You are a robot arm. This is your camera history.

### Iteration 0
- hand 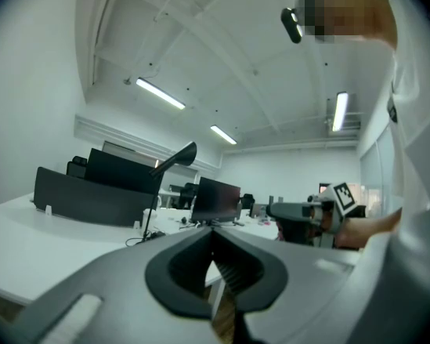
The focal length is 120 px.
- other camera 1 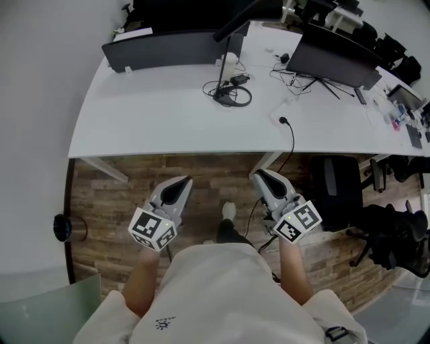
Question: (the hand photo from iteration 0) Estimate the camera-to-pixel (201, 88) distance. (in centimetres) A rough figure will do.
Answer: 272 cm.

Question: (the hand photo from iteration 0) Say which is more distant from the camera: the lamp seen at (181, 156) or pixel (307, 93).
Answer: Pixel (307, 93).


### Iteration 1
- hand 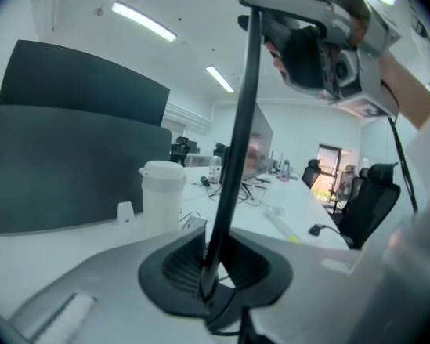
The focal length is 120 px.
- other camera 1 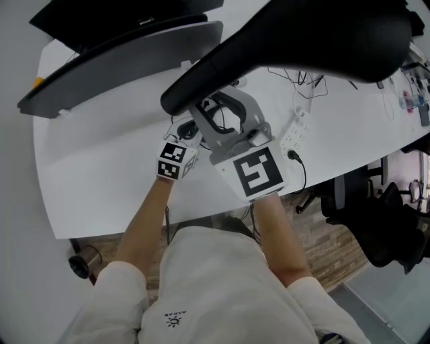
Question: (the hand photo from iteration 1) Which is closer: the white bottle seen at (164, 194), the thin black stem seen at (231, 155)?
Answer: The thin black stem.

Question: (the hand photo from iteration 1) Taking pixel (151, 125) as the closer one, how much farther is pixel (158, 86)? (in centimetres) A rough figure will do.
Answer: 14 cm.

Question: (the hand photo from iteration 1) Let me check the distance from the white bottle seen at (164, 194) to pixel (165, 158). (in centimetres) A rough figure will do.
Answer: 17 cm.

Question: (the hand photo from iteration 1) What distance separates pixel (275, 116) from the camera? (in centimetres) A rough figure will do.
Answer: 340 cm.

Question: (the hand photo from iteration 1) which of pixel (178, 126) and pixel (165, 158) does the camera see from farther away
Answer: Pixel (178, 126).

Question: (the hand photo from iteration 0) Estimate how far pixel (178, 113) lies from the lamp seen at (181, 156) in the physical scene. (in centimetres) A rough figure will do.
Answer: 377 cm.

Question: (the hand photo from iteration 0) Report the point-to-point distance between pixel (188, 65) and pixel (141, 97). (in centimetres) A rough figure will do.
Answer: 188 cm.

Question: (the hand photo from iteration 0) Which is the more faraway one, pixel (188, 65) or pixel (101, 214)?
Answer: Pixel (188, 65).

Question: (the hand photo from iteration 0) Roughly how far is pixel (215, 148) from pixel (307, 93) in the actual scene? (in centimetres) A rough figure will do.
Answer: 413 cm.

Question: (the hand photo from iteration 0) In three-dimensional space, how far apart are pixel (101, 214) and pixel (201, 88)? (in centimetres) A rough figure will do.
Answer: 330 cm.

